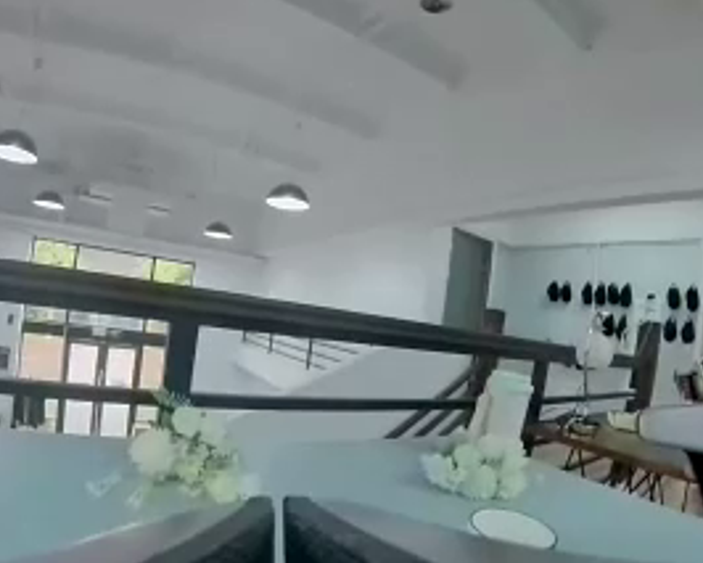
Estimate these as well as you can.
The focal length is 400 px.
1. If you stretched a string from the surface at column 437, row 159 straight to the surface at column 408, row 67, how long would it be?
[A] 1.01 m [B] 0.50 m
[A] 1.01 m
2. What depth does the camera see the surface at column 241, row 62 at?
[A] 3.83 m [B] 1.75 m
[A] 3.83 m
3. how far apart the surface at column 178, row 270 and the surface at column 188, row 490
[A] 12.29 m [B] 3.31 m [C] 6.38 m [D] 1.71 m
[C] 6.38 m
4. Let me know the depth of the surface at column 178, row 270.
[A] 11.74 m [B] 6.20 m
[B] 6.20 m
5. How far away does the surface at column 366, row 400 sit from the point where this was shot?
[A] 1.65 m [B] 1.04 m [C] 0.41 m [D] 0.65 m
[B] 1.04 m
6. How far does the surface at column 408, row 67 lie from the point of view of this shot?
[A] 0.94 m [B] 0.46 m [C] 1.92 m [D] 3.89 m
[D] 3.89 m
